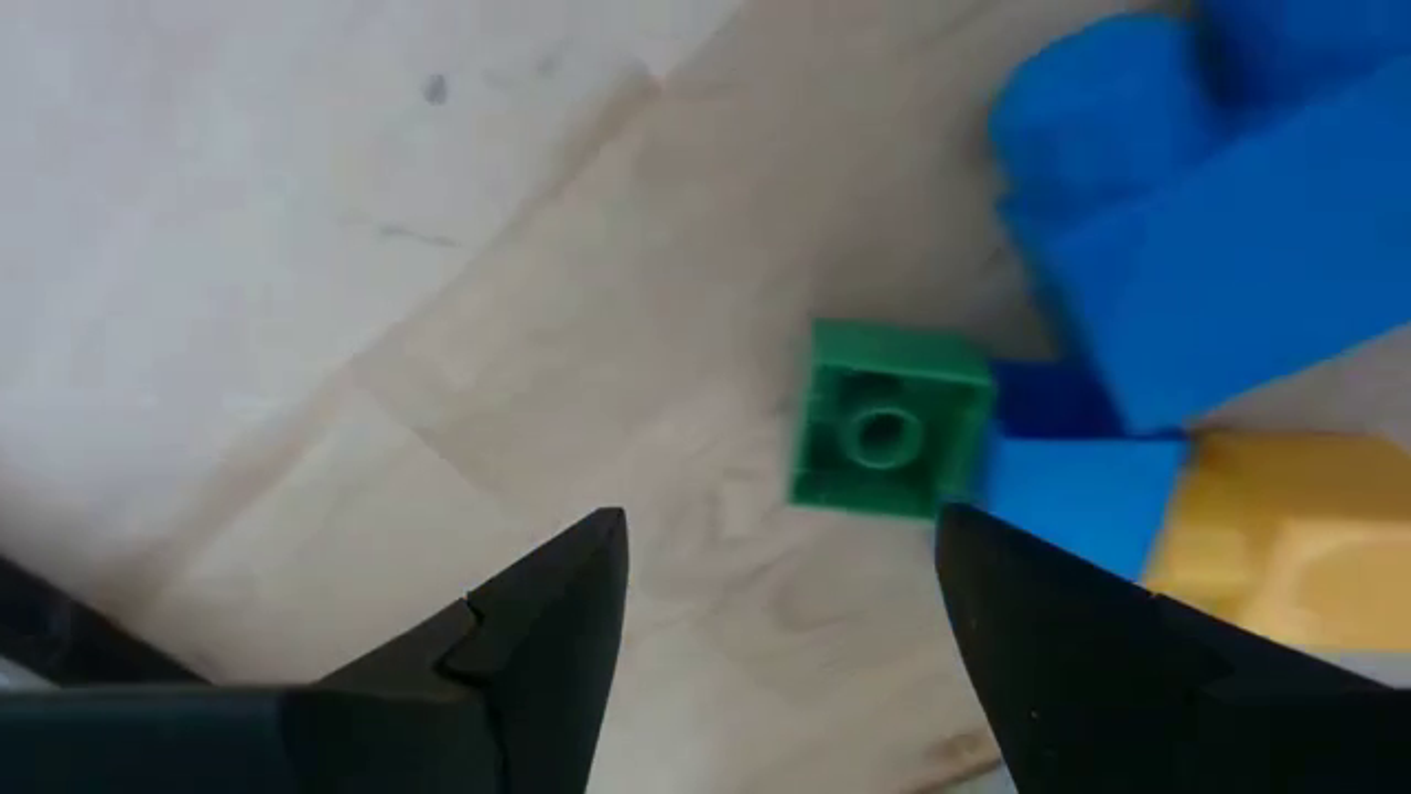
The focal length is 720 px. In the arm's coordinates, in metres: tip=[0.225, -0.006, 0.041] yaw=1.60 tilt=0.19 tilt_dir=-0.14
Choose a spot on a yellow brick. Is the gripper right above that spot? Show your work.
Yellow brick: pixel (1301, 561)
Where the gripper would land: (768, 390)
Error right in the image ≈ 0.091 m
Error up in the image ≈ -0.013 m
Image right, in the arm's axes = (cos(yaw), sin(yaw)) = (cos(1.60), sin(1.60)) = (-0.029, 1.000)
Image up, in the arm's axes = (-sin(yaw), cos(yaw)) = (-1.000, -0.029)
Move = error right × image right + error up × image up = 0.091 × (-0.029, 1.000) + (-0.013) × (-1.000, -0.029) = (0.010, 0.091) m
Target = tip + move = (0.225, -0.006) + (0.010, 0.091) = (0.235, 0.085) m
Length of the move = √(0.010² + 0.091²) = 0.092 m
Lined up (within 0.02 m)? 0.092 ≥ 0.02, so no
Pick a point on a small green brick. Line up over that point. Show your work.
Small green brick: pixel (887, 420)
Where the gripper would land: (768, 390)
Error right in the image ≈ 0.022 m
Error up in the image ≈ 0.003 m
Image right, in the arm's axes = (cos(yaw), sin(yaw)) = (cos(1.60), sin(1.60)) = (-0.029, 1.000)
Image up, in the arm's axes = (-sin(yaw), cos(yaw)) = (-1.000, -0.029)
Move = error right × image right + error up × image up = 0.022 × (-0.029, 1.000) + 0.003 × (-1.000, -0.029) = (-0.004, 0.022) m
Target = tip + move = (0.225, -0.006) + (-0.004, 0.022) = (0.221, 0.016) m
Length of the move = √((-0.004)² + 0.022²) = 0.022 m
Lined up to begin with (within 0.02 m)? 0.022 ≥ 0.02, so no
